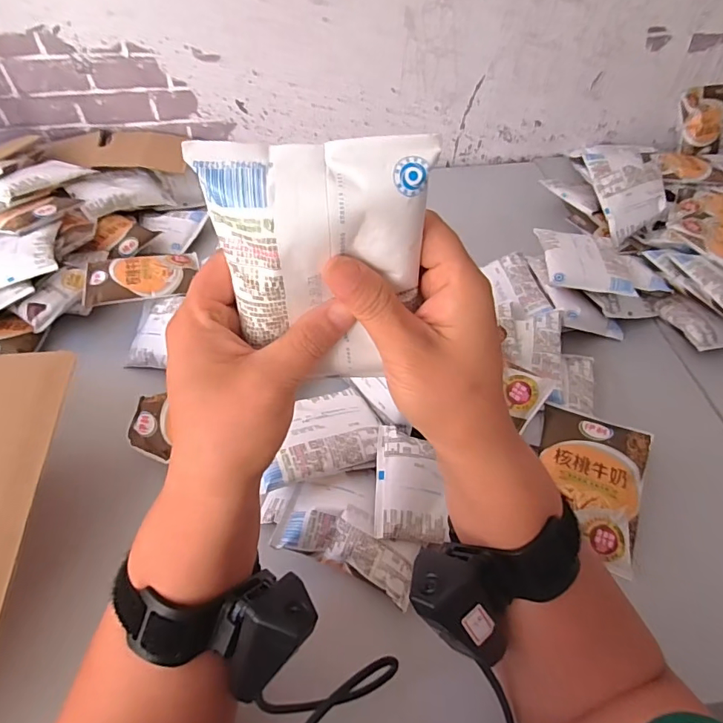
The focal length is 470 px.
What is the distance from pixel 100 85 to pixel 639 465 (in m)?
0.877

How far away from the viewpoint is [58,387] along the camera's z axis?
1.375 feet

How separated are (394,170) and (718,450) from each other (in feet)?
1.703

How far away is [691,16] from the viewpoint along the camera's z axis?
70.7cm

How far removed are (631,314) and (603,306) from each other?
0.146 feet

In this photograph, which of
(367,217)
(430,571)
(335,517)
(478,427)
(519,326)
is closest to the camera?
(367,217)

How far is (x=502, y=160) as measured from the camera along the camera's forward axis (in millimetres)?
861

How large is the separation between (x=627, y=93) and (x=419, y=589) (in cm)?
91.0

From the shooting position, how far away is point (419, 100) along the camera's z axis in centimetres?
77.3

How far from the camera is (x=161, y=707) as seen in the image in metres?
0.245

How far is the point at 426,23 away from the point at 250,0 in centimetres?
25.4

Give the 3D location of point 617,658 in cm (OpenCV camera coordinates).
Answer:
(15.1, 17.5, 27.1)

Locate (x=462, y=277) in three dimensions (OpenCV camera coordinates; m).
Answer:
(0.046, -0.038, 0.207)

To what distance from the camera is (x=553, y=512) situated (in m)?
0.248

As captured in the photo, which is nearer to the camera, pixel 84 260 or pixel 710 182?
pixel 84 260

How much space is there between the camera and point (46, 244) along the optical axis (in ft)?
1.852

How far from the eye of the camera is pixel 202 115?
2.471 ft

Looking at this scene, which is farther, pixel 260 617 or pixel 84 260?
pixel 84 260

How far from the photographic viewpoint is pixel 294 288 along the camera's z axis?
0.210 m

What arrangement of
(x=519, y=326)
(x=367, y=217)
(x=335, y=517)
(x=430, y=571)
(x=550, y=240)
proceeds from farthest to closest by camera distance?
(x=550, y=240)
(x=519, y=326)
(x=335, y=517)
(x=430, y=571)
(x=367, y=217)

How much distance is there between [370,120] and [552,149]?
34.8cm

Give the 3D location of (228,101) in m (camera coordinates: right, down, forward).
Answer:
(-0.209, -0.413, 0.745)

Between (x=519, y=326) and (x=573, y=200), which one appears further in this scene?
(x=573, y=200)
